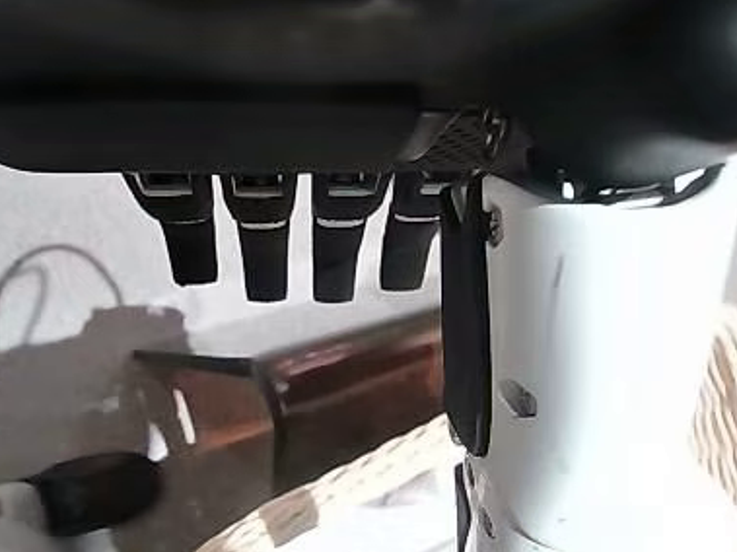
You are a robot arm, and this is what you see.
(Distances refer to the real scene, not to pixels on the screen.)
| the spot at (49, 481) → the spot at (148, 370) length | 5.0 in |
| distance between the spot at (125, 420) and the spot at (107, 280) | 5.1 in |
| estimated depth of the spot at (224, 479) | 23.0 in |
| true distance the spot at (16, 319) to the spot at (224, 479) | 9.4 in |
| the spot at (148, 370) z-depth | 22.5 in |
